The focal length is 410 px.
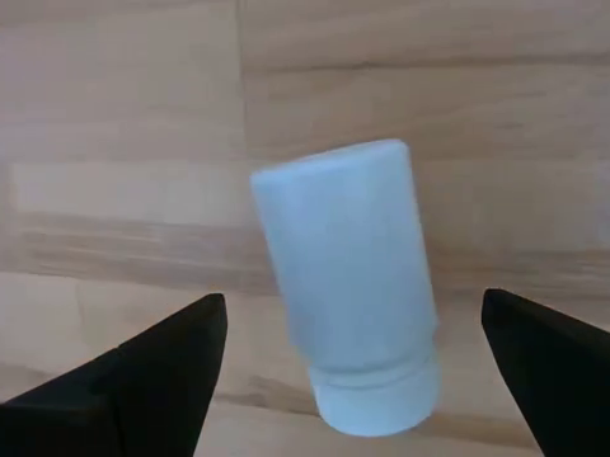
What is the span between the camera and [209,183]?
5.73 inches

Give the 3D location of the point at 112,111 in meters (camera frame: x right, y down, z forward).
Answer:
(-0.070, -0.043, 0.150)

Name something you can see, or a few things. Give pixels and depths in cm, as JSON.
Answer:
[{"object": "white tube", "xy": [347, 274], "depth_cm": 10.2}]

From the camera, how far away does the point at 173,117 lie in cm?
14.4

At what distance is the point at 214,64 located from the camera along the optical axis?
13.5 centimetres

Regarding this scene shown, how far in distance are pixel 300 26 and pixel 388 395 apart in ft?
0.357

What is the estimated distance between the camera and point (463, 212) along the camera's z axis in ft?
0.401

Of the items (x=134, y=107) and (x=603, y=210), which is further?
(x=134, y=107)

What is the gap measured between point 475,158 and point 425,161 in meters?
0.014

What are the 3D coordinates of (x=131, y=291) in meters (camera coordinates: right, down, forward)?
(-0.071, 0.026, 0.168)

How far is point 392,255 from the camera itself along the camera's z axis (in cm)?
10.3

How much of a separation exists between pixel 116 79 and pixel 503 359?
0.494 feet

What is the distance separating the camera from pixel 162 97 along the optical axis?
0.469ft

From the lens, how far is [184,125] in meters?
0.143

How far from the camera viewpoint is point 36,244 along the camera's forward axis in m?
0.178

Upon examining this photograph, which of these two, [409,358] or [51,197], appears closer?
[409,358]

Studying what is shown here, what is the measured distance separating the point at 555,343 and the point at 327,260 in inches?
2.01

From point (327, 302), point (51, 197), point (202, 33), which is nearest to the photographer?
point (327, 302)
